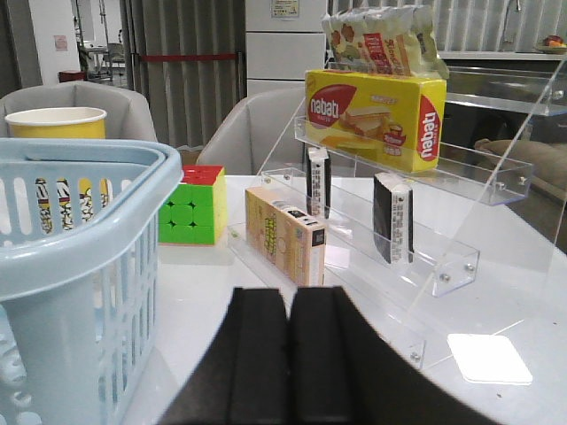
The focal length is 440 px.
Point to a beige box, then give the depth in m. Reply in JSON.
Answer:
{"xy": [283, 235], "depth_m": 0.502}

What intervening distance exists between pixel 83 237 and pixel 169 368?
22.3cm

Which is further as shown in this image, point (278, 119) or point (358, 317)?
point (278, 119)

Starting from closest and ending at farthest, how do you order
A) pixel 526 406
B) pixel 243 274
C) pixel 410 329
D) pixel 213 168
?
1. pixel 526 406
2. pixel 410 329
3. pixel 243 274
4. pixel 213 168

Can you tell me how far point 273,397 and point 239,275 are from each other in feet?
1.541

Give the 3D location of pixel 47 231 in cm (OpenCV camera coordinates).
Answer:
(-21.3, 2.7, 40.2)

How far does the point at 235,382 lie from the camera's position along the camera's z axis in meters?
0.078

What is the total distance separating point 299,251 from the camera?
0.477 m

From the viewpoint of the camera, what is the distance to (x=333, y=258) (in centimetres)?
56.6

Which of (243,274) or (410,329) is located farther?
(243,274)

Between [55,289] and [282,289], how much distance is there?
0.318 metres

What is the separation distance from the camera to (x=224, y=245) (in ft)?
2.008

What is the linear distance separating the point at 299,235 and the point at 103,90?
0.825 meters

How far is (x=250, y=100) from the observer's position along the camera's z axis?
1.092m

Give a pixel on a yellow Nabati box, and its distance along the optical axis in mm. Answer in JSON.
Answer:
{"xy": [377, 114], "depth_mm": 465}

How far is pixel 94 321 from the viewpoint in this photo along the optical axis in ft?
0.816

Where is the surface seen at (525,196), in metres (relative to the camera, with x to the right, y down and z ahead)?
(0.216, -0.005, 0.388)

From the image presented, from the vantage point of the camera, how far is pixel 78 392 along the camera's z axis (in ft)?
0.821

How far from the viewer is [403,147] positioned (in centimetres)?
44.3
